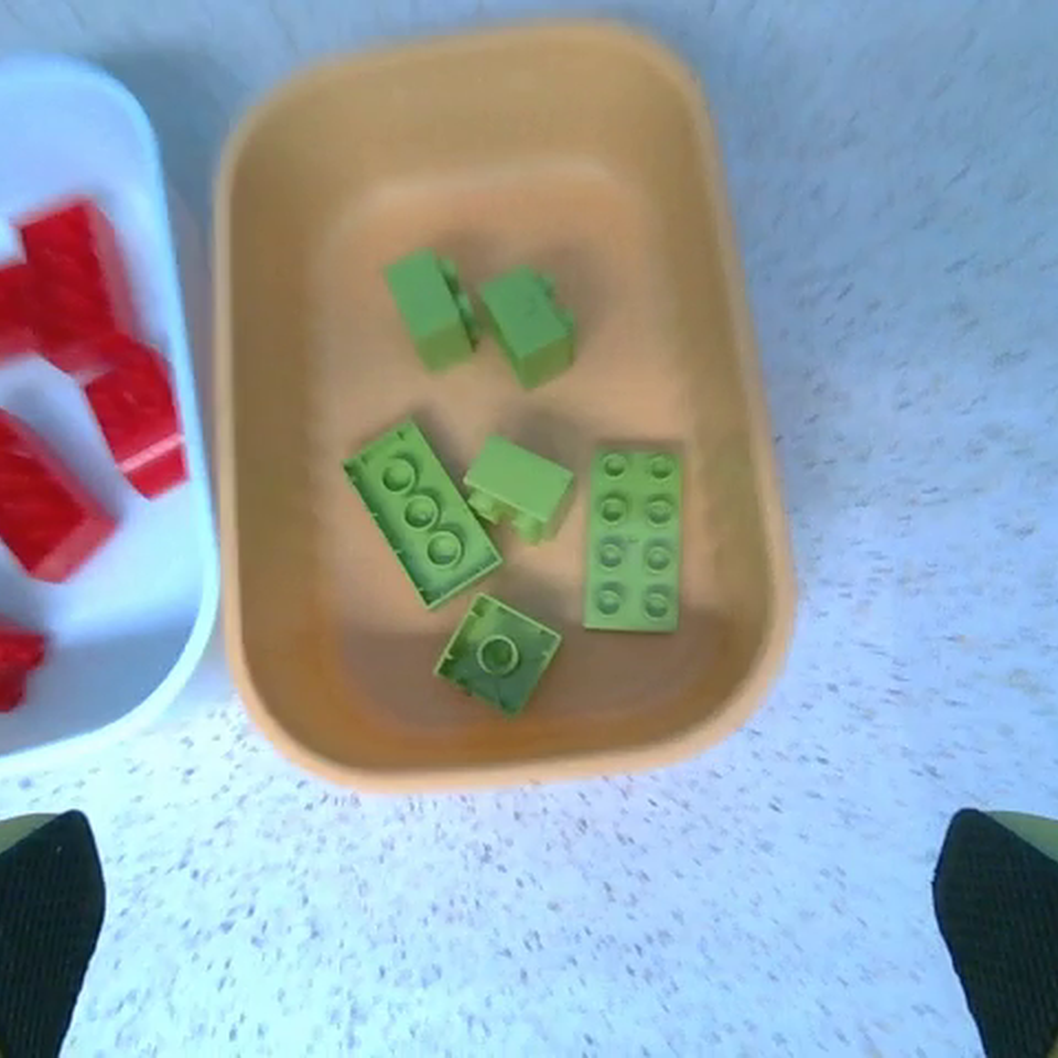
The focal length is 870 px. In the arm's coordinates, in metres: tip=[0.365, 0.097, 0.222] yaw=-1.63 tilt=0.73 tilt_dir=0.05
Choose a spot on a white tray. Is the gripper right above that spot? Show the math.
White tray: at (100, 155)
Spot straight below the gripper: (575, 798)
Offset right in the picture: about -0.177 m
Offset up in the picture: about 0.243 m
Picture right, in the arm's axes = (cos(yaw), sin(yaw)) = (cos(-1.63), sin(-1.63)) = (-0.059, -0.998)
Picture up, in the arm's axes = (-sin(yaw), cos(yaw)) = (0.998, -0.059)
Move = offset right * picture right + offset up * picture up = -0.177 * (-0.059, -0.998) + 0.243 * (0.998, -0.059) = (0.253, 0.162) m
New position = tip + move = (0.365, 0.097) + (0.253, 0.162) = (0.618, 0.259) m
Length of the move = sqrt(0.253^2 + 0.162^2) = 0.300 m
Lined up (within 0.02 m)? 0.300 >= 0.02, so no
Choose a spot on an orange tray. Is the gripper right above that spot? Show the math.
Orange tray: at (307, 640)
Spot straight below the gripper: (575, 798)
Offset right in the picture: about -0.089 m
Offset up in the picture: about 0.054 m
Picture right, in the arm's axes = (cos(yaw), sin(yaw)) = (cos(-1.63), sin(-1.63)) = (-0.059, -0.998)
Picture up, in the arm's axes = (-sin(yaw), cos(yaw)) = (0.998, -0.059)
Move = offset right * picture right + offset up * picture up = -0.089 * (-0.059, -0.998) + 0.054 * (0.998, -0.059) = (0.059, 0.086) m
New position = tip + move = (0.365, 0.097) + (0.059, 0.086) = (0.424, 0.183) m
Length of the move = sqrt(0.059^2 + 0.086^2) = 0.104 m
Lined up (within 0.02 m)? 0.104 >= 0.02, so no
